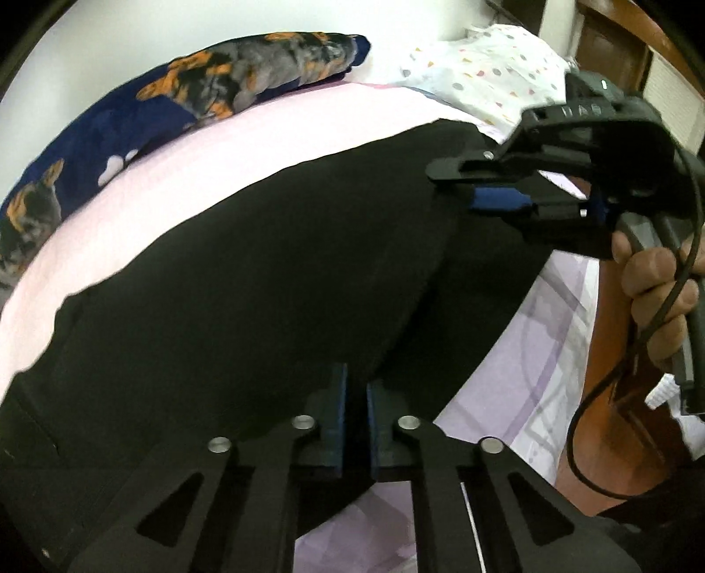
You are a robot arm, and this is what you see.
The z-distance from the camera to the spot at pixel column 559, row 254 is 19.1 centimetres.
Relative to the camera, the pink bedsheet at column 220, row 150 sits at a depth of 25.5 centimetres.
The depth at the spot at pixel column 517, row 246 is 18.2 centimetres.
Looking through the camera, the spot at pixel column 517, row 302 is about 15.9 centimetres away.
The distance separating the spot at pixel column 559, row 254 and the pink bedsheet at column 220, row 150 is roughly 37.1 centimetres.
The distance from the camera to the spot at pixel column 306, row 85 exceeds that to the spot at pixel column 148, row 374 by 26.8 centimetres.
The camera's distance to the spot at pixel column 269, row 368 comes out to 12.3 centimetres.
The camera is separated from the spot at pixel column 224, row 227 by 16.7 centimetres.
